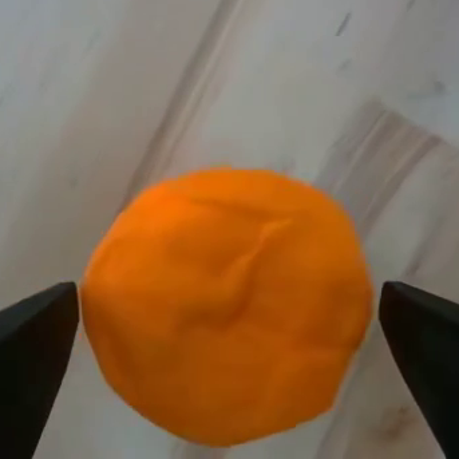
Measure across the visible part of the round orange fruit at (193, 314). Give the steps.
Actual size ≈ 6.8 cm
Edge pixels: (91, 344), (366, 264)
Size in the image = √((366 - 91)² + (344 - 264)²) = 286 px
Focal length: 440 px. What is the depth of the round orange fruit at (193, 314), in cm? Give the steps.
Distance from the camera = focal length × actual size / size in the image = 440 × 6.8 / 286 = 10.5 cm
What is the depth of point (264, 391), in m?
0.099
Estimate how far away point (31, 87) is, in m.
0.148
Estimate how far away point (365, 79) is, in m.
0.150
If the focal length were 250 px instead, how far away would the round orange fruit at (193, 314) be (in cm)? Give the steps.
Distance from the camera = focal length × actual size / size in the image = 250 × 6.8 / 286 = 5.9 cm
